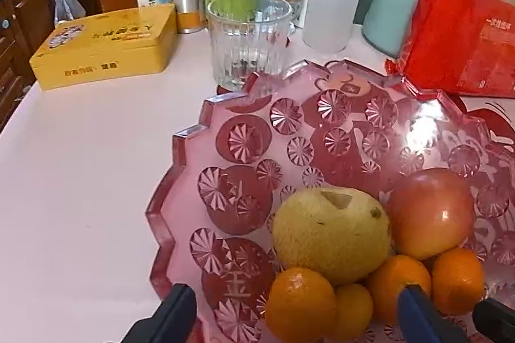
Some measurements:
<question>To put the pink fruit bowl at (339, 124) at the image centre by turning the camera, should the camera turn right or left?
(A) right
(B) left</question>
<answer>(A) right</answer>
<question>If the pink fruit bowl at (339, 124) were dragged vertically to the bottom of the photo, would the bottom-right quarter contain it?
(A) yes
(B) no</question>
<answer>(A) yes</answer>
